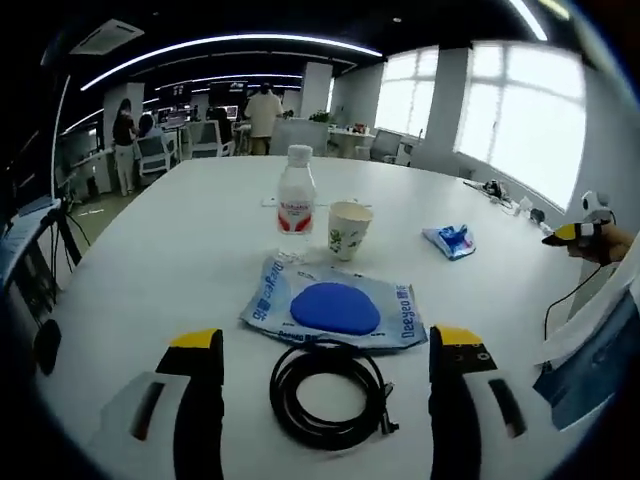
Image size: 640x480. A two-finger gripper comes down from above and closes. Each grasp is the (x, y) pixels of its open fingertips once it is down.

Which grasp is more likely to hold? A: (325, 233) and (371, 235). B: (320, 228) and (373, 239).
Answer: A

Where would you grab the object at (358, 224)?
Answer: [[324, 232], [372, 236]]

